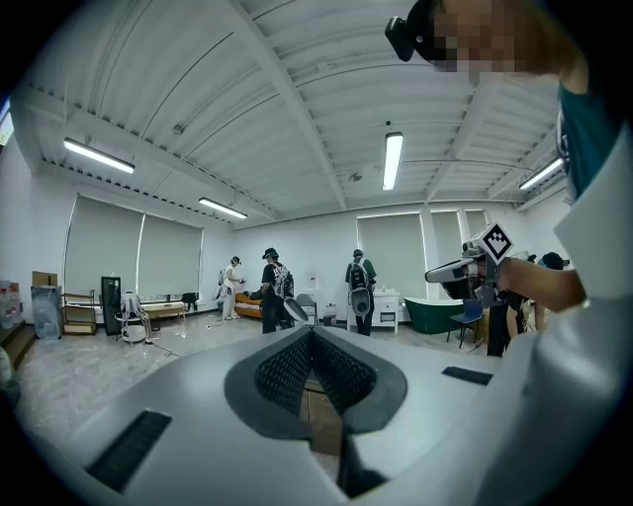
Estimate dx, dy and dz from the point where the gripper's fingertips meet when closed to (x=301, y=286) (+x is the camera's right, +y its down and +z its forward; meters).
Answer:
(-0.356, 0.850, 3.805)

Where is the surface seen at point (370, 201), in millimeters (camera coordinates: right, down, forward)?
(1379, -1263, 3432)

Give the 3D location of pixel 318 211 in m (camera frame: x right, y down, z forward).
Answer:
(0.124, -1.062, 3.829)

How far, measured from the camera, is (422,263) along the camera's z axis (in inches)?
125.15

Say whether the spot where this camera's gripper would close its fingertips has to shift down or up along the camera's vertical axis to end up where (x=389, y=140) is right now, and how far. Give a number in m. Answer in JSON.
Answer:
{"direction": "up", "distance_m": 1.293}

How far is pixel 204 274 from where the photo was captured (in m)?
3.969

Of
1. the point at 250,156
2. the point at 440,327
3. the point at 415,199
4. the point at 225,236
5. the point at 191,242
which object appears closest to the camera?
the point at 250,156

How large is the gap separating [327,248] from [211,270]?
372.4 centimetres

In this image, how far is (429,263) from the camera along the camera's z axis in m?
3.084

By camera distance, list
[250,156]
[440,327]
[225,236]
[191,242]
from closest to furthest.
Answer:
[250,156] < [440,327] < [191,242] < [225,236]

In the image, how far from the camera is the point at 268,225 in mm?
4519

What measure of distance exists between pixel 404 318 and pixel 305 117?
402.9 centimetres

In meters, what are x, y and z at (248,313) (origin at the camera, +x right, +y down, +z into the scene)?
(-1.751, 1.648, 3.648)

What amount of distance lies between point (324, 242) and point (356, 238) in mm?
819

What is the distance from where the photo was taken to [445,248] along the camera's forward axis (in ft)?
9.960

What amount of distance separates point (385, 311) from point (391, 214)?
7.729ft

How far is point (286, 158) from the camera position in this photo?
6.789ft

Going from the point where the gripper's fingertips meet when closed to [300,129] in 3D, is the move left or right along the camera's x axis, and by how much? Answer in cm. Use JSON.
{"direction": "left", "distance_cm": 18.2}

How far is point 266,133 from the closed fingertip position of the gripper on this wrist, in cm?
221.8

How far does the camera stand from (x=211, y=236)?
4271mm

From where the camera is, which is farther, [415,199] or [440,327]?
[415,199]

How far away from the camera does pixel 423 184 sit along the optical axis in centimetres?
263.9

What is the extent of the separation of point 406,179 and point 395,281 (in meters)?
2.315

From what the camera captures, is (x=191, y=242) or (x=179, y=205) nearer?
(x=179, y=205)

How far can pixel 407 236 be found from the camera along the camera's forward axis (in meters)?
3.363

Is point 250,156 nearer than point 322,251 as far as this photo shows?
Yes

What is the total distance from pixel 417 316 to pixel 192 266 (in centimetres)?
588.8
